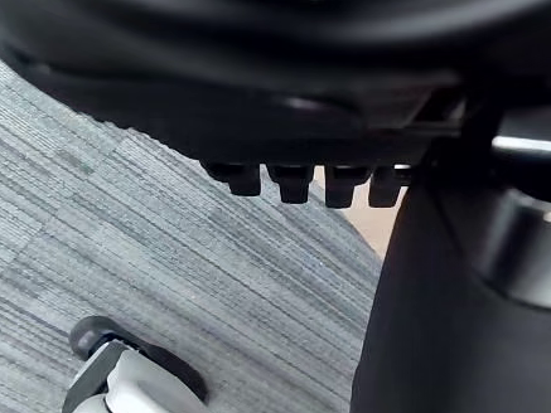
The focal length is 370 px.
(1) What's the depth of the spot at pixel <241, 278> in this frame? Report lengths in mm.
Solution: Around 584 mm.
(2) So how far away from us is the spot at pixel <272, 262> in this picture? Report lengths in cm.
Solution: Around 60.0 cm.
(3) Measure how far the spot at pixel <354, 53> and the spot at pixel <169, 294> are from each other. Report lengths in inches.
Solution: Around 22.1 in.
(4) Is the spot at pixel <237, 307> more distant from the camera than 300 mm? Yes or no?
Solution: Yes.
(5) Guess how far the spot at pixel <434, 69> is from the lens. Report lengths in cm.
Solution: Around 3.8 cm.
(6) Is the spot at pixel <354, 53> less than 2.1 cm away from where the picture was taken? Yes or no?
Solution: No.
